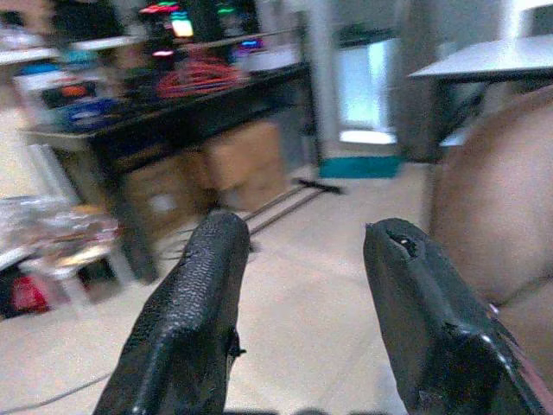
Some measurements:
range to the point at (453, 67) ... 102.6 centimeters.
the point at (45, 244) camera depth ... 122.7 centimeters.
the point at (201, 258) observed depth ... 7.0 centimeters.
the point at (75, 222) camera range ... 124.2 centimeters.
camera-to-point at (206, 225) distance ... 9.1 centimeters.
